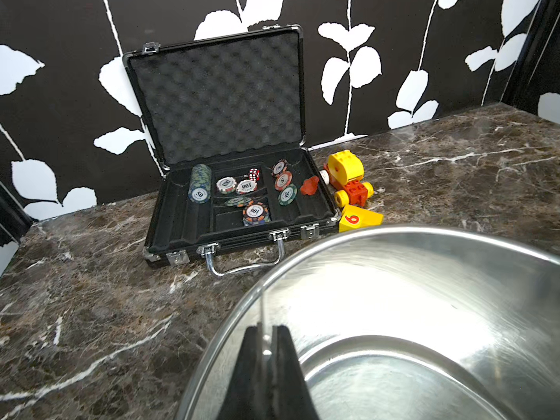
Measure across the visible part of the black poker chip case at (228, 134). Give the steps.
True size ≈ 32.1 cm
Endpoints: (216, 38), (243, 248)
Size in the image = √((243 - 216)² + (248 - 38)²) = 212 px
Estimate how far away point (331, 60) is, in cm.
54.4
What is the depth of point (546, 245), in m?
0.35
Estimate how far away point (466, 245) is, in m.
0.17
